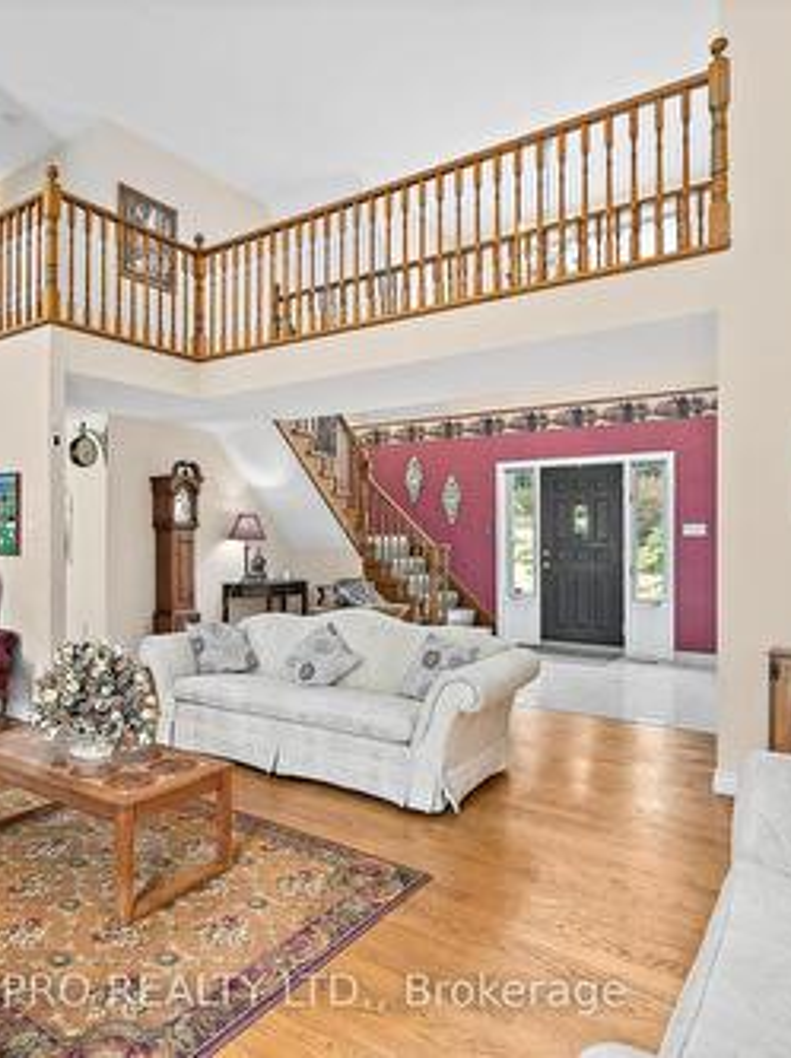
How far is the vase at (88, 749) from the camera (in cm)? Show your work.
Opposite edges: (67, 746), (115, 751)
Actual size ≈ 18.8 cm
Size in the image = √((115 - 67)² + (751 - 746)²) = 48 px
Focal length ≈ 730 px
Distance from the camera = focal length × actual size / size in the image = 730 × 18.8 / 48 = 285.9 cm
